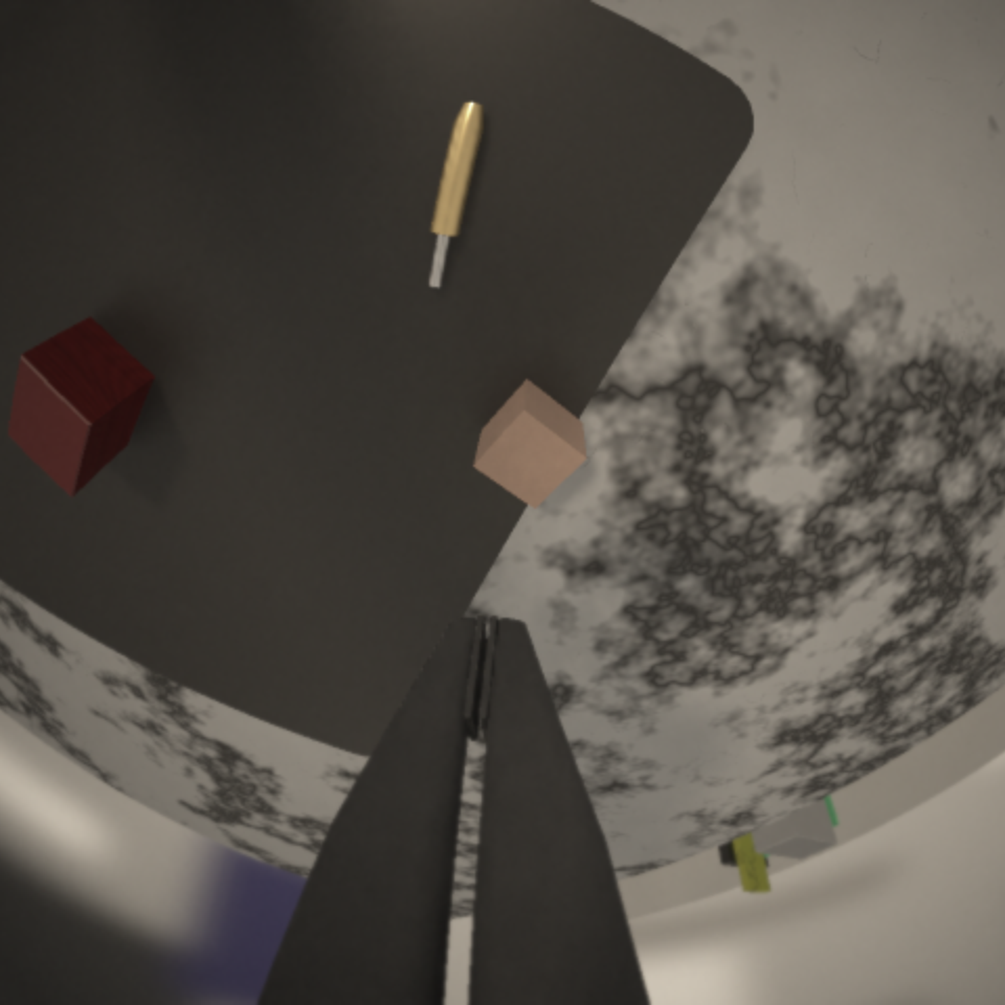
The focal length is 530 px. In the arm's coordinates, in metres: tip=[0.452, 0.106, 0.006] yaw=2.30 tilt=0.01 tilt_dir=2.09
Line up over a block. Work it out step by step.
Block: pixel (530, 444)
Spot straight below the gripper: (509, 452)
Gap right in the image ≈ 0.009 m
Gap up in the image ≈ 0.017 m
Image right, in the arm's axes = (cos(yaw), sin(yaw)) = (cos(2.30), sin(2.30)) = (-0.666, 0.746)
Image up, in the arm's axes = (-sin(yaw), cos(yaw)) = (-0.746, -0.666)
Move = gap right * image right + gap up * image up = 0.009 * (-0.666, 0.746) + 0.017 * (-0.746, -0.666) = (-0.019, -0.005) m
Goal = tip + move = (0.452, 0.106) + (-0.019, -0.005) = (0.433, 0.101) m
Distance to move = sqrt((-0.019)^2 + (-0.005)^2) = 0.01965 m
Lined up before moving (within 0.02 m)? 0.01965 < 0.02, so yes
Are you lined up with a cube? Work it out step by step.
Cube: pixel (76, 403)
Spot straight below the gripper: (509, 452)
Gap right in the image ≈ -0.154 m
Gap up in the image ≈ 0.051 m
Image right, in the arm's axes = (cos(yaw), sin(yaw)) = (cos(2.30), sin(2.30)) = (-0.666, 0.746)
Image up, in the arm's axes = (-sin(yaw), cos(yaw)) = (-0.746, -0.666)
Move = gap right * image right + gap up * image up = -0.154 * (-0.666, 0.746) + 0.051 * (-0.746, -0.666) = (0.065, -0.149) m
Goal = tip + move = (0.452, 0.106) + (0.065, -0.149) = (0.517, -0.043) m
Distance to move = sqrt(0.065^2 + (-0.149)^2) = 0.163 m
Lined up (within 0.02 m)? 0.163 >= 0.02, so no
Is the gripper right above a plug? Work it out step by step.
Plug: pixel (455, 183)
Spot straight below the gripper: (509, 452)
Gap right in the image ≈ -0.013 m
Gap up in the image ≈ 0.097 m
Image right, in the arm's axes = (cos(yaw), sin(yaw)) = (cos(2.30), sin(2.30)) = (-0.666, 0.746)
Image up, in the arm's axes = (-sin(yaw), cos(yaw)) = (-0.746, -0.666)
Move = gap right * image right + gap up * image up = -0.013 * (-0.666, 0.746) + 0.097 * (-0.746, -0.666) = (-0.064, -0.074) m
Goal = tip + move = (0.452, 0.106) + (-0.064, -0.074) = (0.388, 0.032) m
Distance to move = sqrt((-0.064)^2 + (-0.074)^2) = 0.098 m
Lined up (within 0.02 m)? 0.098 >= 0.02, so no
